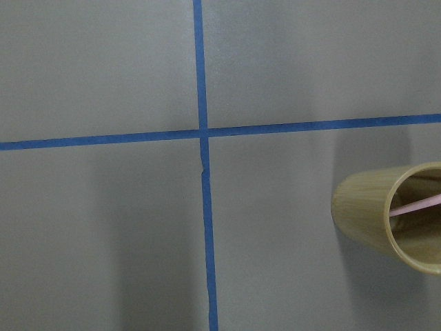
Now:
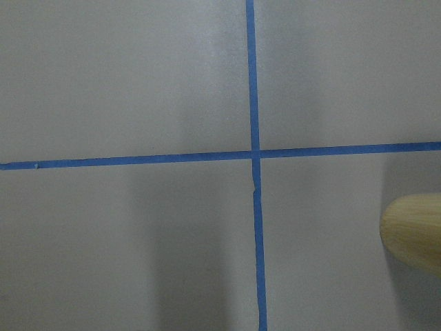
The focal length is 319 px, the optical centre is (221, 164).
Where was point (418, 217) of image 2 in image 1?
[363, 193]
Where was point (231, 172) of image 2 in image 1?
[178, 153]
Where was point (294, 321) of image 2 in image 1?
[245, 304]
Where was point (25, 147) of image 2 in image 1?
out of view
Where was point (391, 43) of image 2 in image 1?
[342, 14]
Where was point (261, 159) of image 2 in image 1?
[209, 138]
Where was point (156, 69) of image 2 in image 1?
[95, 42]
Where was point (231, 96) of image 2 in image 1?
[177, 72]
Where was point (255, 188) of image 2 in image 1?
[203, 169]
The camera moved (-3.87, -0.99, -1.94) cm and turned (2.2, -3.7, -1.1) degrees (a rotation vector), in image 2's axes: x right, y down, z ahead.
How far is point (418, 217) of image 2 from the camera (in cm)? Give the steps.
In image 1: (363, 193)
Lens distortion: small
With the camera's turn undone = (363, 193) rotated by (-2.2, 3.7, 1.1) degrees = (388, 210)
Disparity in x = 388 - 418 = -30 px
Pixels from centre = 388 - 221 = 167 px
Depth = (focal length * move right - pixels from centre * move ahead) / disparity = (319 * (-3.87) - 167 * (-1.94)) / (-30) = (-1234.53 - (-323.98)) / (-30) = -910.55 / (-30) = 30.4 cm
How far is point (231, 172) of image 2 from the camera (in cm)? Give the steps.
In image 1: (178, 153)
Lens distortion: small
With the camera's turn undone = (178, 153) rotated by (-2.2, 3.7, 1.1) degrees = (199, 165)
Disparity in x = 199 - 231 = -32 px
Pixels from centre = 199 - 221 = -22 px
Depth = (focal length * move right - pixels from centre * move ahead) / disparity = (319 * (-3.87) - (-22) * (-1.94)) / (-32) = (-1234.53 - 42.68) / (-32) = -1277.21 / (-32) = 39.9 cm
